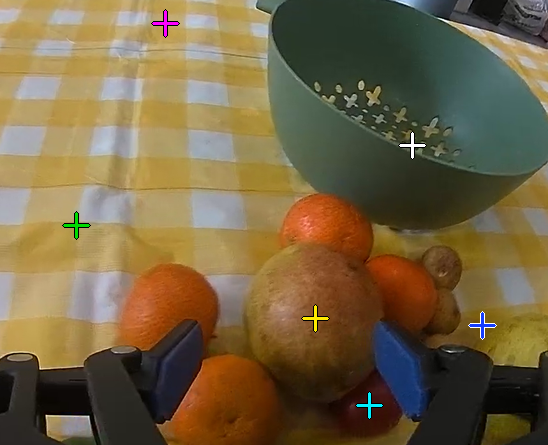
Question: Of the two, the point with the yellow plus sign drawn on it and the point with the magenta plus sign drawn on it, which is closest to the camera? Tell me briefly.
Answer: The point with the yellow plus sign drawn on it is nearer the lens.

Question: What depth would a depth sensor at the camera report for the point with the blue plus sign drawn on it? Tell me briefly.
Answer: 25.8 centimetres from the camera.

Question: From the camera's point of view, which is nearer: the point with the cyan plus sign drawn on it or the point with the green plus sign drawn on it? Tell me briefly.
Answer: The point with the cyan plus sign drawn on it is nearer.

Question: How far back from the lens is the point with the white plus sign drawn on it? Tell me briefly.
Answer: It's 35.5 centimetres away.

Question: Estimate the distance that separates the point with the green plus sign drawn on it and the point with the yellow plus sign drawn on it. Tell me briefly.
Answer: It comes to 14.0 centimetres.

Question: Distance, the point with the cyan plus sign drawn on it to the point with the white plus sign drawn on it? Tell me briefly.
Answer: It comes to 22.3 centimetres.

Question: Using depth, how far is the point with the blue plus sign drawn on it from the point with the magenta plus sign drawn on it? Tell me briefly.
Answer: That's roughly 35.1 centimetres.

